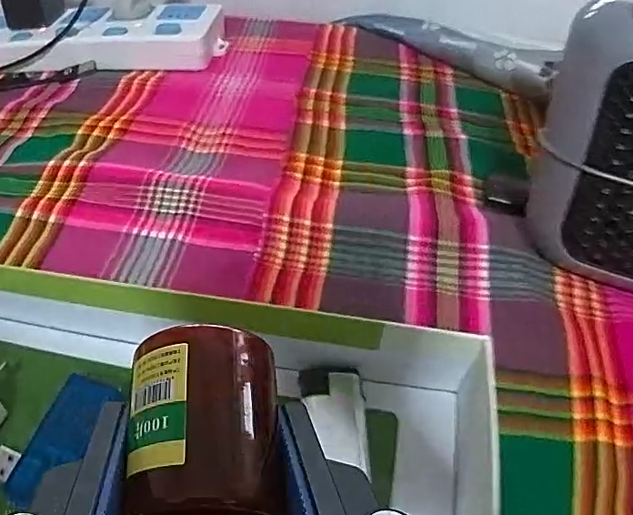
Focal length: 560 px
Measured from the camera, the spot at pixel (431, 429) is 19.6 cm away.
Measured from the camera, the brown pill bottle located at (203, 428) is 9.5 cm away.
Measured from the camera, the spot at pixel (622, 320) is 24.4 cm away.
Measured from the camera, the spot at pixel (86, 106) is 33.9 cm away.
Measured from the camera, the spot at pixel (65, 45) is 36.8 cm away.
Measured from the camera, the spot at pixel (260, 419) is 10.3 cm away.
